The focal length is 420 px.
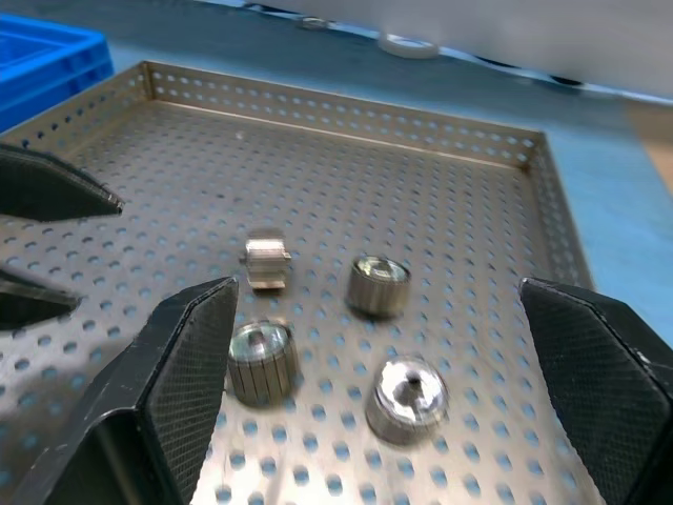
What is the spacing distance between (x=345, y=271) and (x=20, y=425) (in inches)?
7.33

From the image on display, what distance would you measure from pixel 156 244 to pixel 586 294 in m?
0.258

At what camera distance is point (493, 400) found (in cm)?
21.6

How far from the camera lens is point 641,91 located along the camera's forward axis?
563 millimetres

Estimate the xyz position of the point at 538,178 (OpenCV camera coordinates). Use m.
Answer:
(0.190, -0.071, 0.375)

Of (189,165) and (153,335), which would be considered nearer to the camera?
(153,335)

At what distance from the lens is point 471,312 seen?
262mm

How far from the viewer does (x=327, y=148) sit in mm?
397

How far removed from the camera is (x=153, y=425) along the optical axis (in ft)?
0.193

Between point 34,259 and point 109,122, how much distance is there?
0.177m

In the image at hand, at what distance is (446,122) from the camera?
0.393m

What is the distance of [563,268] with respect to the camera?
292mm

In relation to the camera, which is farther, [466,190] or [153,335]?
[466,190]

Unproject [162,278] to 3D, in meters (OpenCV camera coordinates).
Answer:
(-0.103, 0.013, 0.257)

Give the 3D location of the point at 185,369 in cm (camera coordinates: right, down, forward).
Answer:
(-2.4, 1.9, 7.1)

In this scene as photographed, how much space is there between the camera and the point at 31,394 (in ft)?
0.645

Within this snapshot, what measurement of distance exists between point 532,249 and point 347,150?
0.611 feet

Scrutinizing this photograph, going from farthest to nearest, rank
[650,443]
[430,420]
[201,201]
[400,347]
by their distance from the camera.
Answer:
[201,201]
[400,347]
[430,420]
[650,443]

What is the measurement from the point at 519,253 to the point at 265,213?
0.632 feet

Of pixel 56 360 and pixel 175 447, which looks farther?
pixel 56 360

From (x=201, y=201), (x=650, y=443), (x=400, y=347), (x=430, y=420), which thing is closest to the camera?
(x=650, y=443)

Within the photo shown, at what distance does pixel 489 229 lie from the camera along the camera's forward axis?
1.076 ft

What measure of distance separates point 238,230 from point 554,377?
9.52 inches
